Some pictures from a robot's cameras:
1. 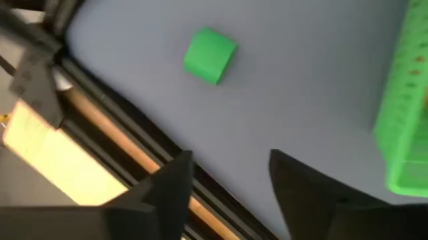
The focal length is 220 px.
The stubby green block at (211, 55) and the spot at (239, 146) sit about 0.09 meters from each other.
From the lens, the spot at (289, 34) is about 0.17 meters away.
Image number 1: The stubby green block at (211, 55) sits 0.17 meters from the camera.
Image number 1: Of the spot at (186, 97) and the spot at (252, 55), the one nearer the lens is the spot at (252, 55).
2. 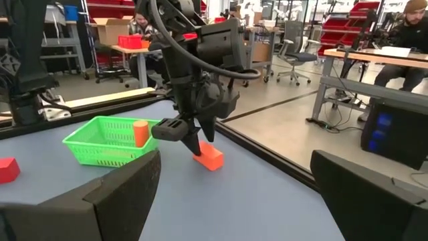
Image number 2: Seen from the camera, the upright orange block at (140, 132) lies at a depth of 0.43 meters.
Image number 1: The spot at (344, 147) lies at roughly 0.19 meters from the camera.
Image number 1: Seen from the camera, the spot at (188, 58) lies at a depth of 0.17 meters.
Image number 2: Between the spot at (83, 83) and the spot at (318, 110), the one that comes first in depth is the spot at (318, 110).
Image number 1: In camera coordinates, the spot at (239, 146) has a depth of 0.21 meters.
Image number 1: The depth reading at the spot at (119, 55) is 0.21 meters.
